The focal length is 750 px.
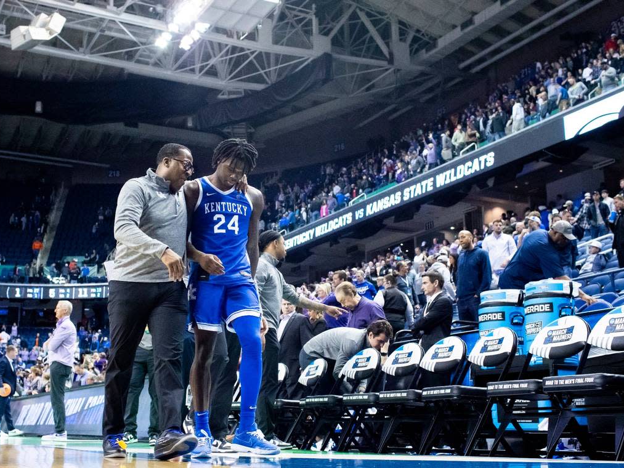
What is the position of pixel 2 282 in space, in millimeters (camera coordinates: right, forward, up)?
(-12653, 30740, -1978)

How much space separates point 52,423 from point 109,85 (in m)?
16.8

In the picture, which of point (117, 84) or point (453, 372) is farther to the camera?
point (117, 84)

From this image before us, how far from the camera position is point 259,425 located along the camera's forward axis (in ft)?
19.7

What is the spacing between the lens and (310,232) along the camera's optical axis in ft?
80.0

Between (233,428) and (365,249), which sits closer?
(233,428)

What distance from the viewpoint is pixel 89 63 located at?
2763 cm

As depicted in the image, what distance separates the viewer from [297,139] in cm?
3222

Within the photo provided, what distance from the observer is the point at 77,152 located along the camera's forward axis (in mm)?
35036

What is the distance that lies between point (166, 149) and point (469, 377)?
3.15 meters

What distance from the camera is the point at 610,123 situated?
14.4m

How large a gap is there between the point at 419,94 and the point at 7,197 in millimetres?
20363

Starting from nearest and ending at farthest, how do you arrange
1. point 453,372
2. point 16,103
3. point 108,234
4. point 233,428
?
point 453,372
point 233,428
point 16,103
point 108,234

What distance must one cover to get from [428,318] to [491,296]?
77 centimetres

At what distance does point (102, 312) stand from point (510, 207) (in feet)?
66.6

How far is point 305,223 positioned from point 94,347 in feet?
31.5

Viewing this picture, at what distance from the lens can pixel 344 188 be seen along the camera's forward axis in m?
25.5

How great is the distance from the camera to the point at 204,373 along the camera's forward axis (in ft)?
13.3

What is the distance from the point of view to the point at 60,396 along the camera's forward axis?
25.8 ft

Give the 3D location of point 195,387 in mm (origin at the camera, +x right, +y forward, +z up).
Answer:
(-631, 4074, -834)

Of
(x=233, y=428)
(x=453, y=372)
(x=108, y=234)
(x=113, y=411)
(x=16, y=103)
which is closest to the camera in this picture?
(x=113, y=411)

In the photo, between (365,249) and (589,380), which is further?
(365,249)

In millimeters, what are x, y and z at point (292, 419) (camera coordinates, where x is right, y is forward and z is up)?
(-186, 7340, -1815)
